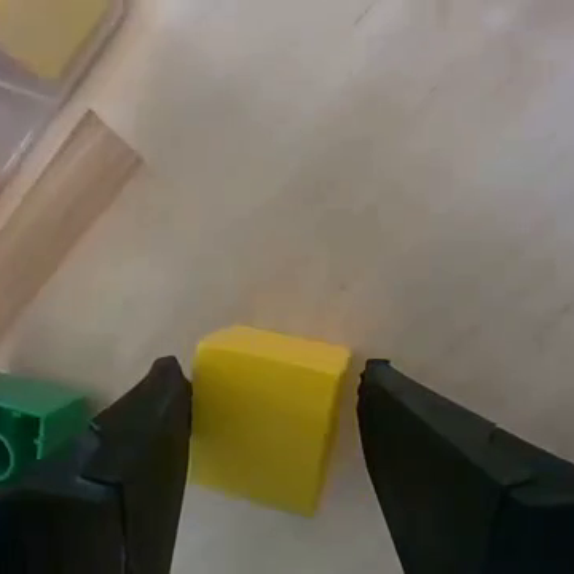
- Which direction, right or left in the image, do you nudge the yellow block @ (263, 418) to move it nearer the green block @ (0, 434)?
- Left
- Sweeping across the image from its right edge, which of the green block @ (0, 434) or the yellow block @ (263, 418) would the gripper draw level with first?
- The yellow block
